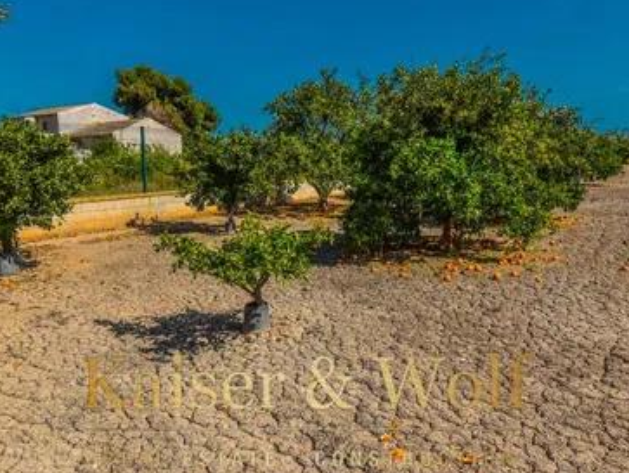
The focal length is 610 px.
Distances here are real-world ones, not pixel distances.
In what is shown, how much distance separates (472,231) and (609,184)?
1102 inches

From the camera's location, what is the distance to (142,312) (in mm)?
8940

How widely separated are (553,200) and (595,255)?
58.4 inches

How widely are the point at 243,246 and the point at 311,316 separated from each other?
5.83ft

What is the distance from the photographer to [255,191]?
54.7 feet

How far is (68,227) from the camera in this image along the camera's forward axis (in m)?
17.0

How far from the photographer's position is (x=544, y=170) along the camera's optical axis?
51.3 ft

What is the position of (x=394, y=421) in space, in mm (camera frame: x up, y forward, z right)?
(-1642, 5432, 709)

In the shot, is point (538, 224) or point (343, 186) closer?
point (538, 224)

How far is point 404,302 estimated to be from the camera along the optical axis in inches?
359

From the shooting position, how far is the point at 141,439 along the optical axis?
17.3 feet

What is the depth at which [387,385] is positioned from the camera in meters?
6.18

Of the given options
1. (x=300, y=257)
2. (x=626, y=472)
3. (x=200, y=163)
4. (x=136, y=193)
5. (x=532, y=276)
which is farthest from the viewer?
(x=136, y=193)

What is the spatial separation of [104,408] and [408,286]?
218 inches

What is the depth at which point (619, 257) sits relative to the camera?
12.0 m

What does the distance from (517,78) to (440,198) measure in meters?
3.15

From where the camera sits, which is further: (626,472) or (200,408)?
(200,408)

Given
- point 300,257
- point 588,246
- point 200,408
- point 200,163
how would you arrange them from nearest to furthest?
point 200,408
point 300,257
point 588,246
point 200,163

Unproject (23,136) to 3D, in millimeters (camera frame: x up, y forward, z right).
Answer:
(1912, 11456, -5512)

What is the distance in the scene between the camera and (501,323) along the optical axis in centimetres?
797

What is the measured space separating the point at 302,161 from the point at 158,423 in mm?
14469

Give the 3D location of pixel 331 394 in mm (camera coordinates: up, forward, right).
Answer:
(-1543, 6000, 171)
